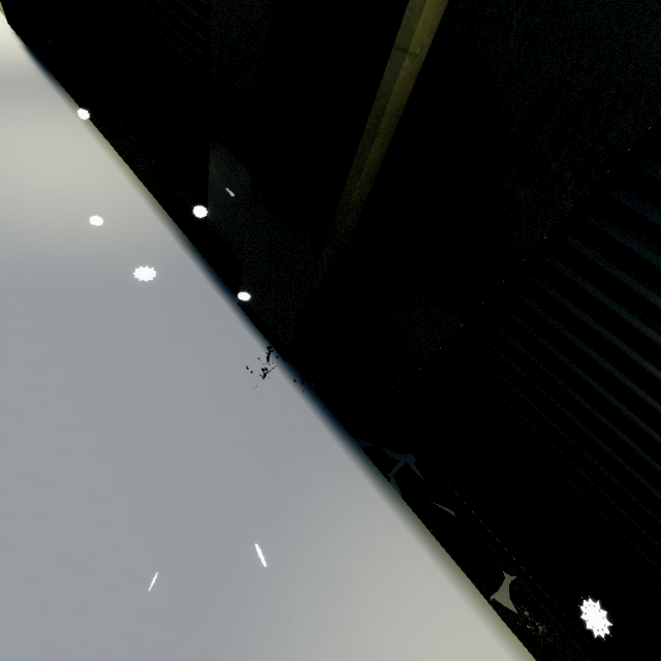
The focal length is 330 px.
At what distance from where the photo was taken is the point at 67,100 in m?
5.35

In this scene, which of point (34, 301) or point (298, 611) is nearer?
point (298, 611)

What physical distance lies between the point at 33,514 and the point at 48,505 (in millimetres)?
83

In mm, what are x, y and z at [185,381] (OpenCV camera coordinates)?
(-1356, 478, 3088)

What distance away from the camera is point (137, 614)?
2.08m

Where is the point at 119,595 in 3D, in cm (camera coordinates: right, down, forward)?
(-134, 168, 210)

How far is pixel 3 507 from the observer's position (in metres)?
2.20

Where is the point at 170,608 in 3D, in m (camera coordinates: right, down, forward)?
(-1.03, 1.80, 2.14)

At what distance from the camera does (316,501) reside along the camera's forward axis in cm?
278

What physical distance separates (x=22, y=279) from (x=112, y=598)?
9.76 feet

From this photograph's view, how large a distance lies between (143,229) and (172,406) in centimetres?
244

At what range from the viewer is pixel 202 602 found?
7.20 feet

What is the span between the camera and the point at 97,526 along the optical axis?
2.28m

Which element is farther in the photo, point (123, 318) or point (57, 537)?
point (123, 318)

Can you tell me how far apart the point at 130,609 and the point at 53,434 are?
137cm

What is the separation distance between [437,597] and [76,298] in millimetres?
4183

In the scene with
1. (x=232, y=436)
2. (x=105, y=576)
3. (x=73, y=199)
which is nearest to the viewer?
(x=105, y=576)

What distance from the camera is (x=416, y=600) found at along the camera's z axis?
256 cm

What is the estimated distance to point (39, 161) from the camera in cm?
430

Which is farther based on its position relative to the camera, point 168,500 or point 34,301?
point 34,301

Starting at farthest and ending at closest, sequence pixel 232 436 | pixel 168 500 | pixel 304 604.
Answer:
1. pixel 232 436
2. pixel 168 500
3. pixel 304 604

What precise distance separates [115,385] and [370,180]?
2685 mm

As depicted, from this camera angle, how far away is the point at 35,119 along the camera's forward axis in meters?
4.82
